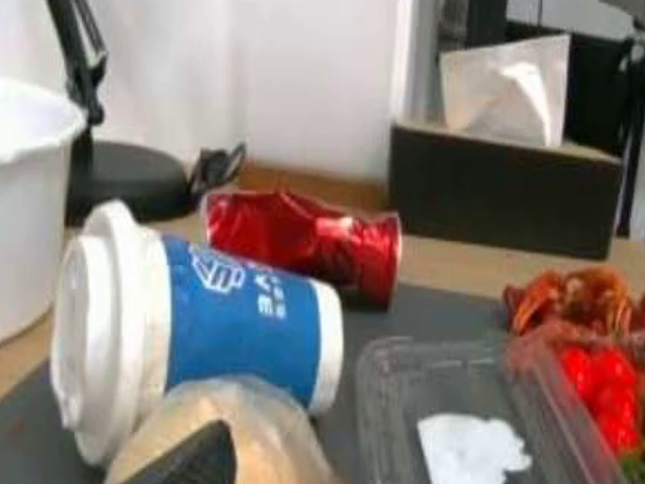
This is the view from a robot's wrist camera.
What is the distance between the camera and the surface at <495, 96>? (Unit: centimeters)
70 cm.

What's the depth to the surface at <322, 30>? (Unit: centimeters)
76 cm.

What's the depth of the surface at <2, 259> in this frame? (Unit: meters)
0.44 m.

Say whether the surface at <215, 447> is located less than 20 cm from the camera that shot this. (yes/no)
Yes.

